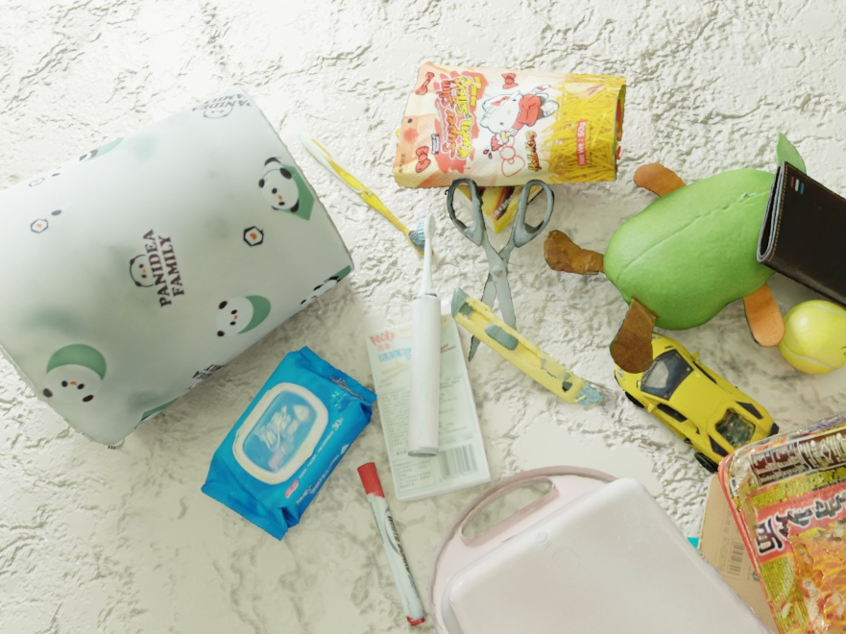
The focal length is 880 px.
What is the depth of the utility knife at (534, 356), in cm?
79.4
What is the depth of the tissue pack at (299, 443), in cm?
77.4
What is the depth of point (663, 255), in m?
0.73
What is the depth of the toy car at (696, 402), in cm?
77.0
